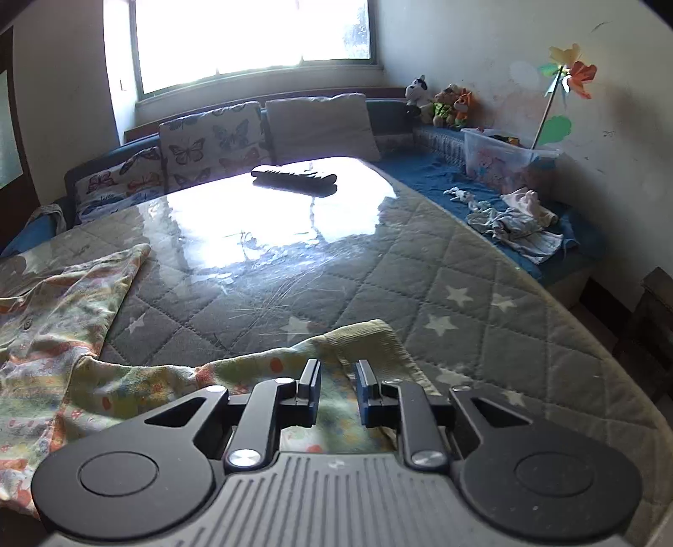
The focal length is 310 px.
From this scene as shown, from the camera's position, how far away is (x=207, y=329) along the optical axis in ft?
0.738

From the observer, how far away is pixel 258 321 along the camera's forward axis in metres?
0.229

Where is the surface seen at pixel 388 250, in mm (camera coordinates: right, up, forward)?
(50, 39, 298)

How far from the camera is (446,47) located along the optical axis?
1.452 meters

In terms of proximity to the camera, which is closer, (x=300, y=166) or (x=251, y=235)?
(x=251, y=235)

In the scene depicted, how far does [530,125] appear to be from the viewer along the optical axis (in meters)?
1.150

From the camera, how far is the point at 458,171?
1.411 m

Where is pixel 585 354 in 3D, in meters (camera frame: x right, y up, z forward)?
(0.186, -0.047, 0.175)

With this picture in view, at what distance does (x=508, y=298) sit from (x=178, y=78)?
2.820 m

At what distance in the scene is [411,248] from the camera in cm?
30.1

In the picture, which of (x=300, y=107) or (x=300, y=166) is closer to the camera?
(x=300, y=166)

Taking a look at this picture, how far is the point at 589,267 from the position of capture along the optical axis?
0.952 m

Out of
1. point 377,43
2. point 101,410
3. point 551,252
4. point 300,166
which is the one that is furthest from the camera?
point 377,43

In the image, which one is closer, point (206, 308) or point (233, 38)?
point (206, 308)

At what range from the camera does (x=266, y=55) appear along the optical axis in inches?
79.85

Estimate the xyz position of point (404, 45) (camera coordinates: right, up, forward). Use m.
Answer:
(0.528, 1.909, 1.831)

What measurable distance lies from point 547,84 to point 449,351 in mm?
1524

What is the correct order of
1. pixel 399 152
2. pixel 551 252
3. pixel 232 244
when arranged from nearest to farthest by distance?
pixel 232 244 → pixel 551 252 → pixel 399 152

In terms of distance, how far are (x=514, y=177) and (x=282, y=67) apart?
2071mm

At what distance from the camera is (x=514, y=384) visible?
16.7 cm

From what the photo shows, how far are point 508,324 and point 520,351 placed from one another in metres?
0.027

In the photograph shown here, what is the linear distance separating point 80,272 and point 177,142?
1495mm

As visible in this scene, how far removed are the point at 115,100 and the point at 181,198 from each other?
5.911 ft
